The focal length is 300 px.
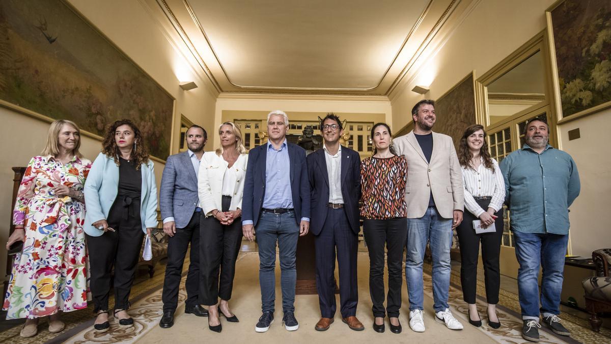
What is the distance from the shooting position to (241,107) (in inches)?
396

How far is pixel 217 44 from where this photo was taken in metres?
6.95

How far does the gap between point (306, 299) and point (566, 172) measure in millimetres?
2601

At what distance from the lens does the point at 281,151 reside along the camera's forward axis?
250 centimetres

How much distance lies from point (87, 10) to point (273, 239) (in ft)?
13.5

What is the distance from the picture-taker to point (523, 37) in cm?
421

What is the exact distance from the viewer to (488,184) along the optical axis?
8.27 feet

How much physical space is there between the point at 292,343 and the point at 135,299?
1882 mm

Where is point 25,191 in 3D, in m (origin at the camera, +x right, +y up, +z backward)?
(-2.14, -0.15, -2.29)

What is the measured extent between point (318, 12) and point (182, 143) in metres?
4.33

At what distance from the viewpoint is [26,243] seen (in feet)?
7.35

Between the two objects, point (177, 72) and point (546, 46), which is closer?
point (546, 46)

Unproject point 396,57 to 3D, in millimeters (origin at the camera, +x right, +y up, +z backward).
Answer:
(2261, 2834, -7410)

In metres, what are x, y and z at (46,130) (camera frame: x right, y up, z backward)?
(-2.95, 0.48, -3.41)

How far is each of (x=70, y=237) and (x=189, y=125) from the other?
19.2 feet

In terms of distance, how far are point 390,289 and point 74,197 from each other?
2.64m

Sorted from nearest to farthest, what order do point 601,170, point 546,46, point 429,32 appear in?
point 601,170 → point 546,46 → point 429,32

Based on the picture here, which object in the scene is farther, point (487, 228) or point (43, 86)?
point (43, 86)

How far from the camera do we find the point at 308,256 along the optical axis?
337 cm

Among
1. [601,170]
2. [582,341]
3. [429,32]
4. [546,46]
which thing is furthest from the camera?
[429,32]

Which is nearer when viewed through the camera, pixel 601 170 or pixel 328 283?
pixel 328 283

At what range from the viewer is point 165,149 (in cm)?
637

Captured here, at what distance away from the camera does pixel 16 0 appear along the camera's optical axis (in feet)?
9.76
